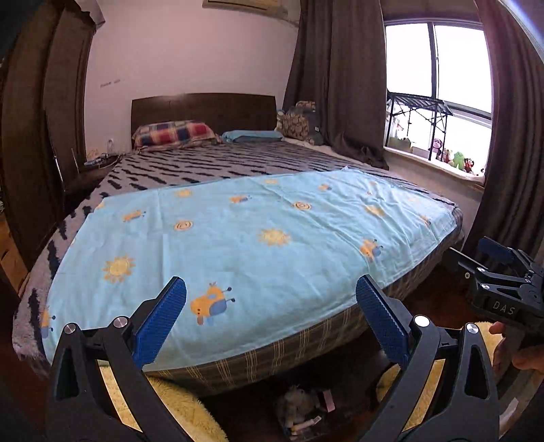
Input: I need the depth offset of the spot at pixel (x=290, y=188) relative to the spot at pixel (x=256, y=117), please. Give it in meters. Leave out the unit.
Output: -1.36
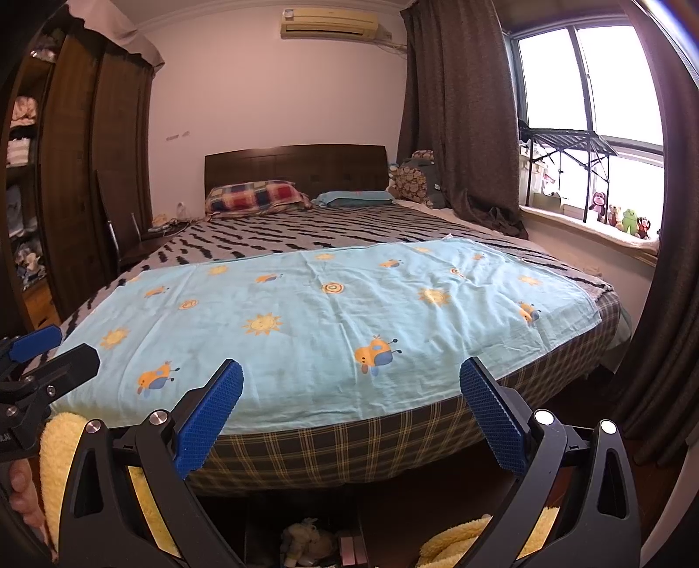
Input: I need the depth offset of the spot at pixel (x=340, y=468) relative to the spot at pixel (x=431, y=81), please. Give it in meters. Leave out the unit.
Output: -1.14
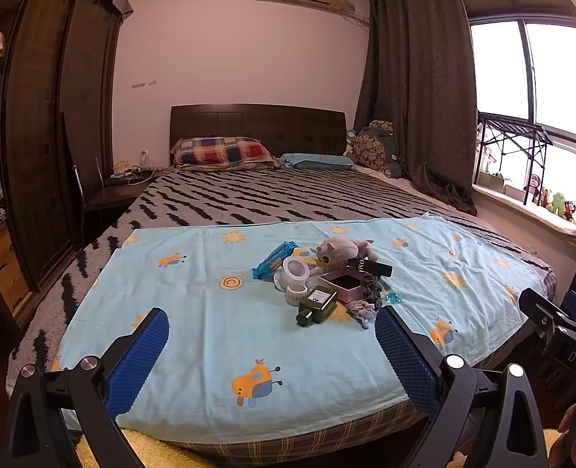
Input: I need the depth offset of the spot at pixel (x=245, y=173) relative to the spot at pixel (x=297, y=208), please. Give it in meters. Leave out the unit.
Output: 0.67
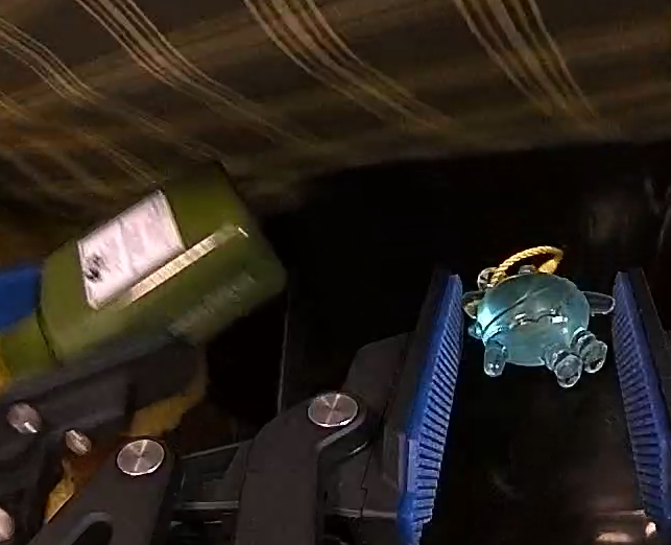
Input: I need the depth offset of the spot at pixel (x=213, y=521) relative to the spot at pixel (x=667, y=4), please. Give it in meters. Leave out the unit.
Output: -0.02
